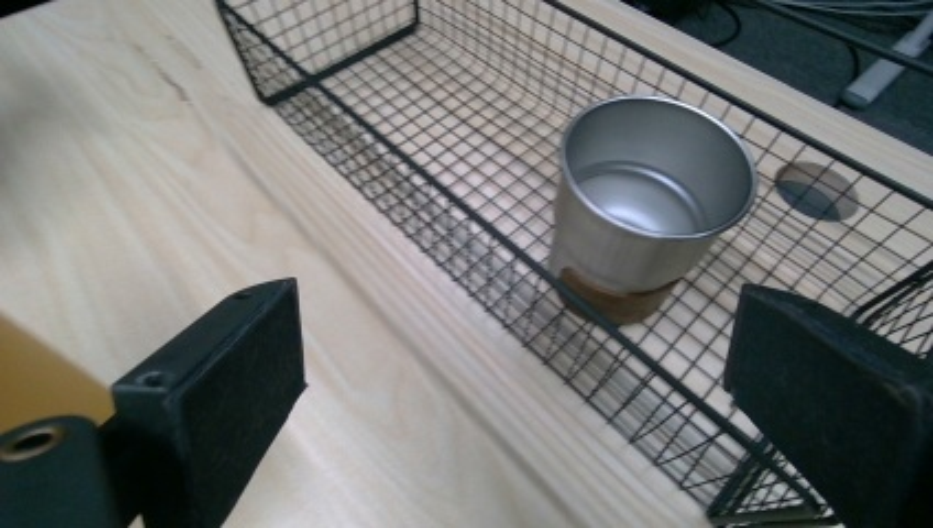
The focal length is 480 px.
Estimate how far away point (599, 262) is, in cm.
20.1
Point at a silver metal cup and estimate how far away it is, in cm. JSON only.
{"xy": [659, 181], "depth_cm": 23.2}
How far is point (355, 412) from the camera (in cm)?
22.4
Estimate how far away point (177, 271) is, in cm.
26.6
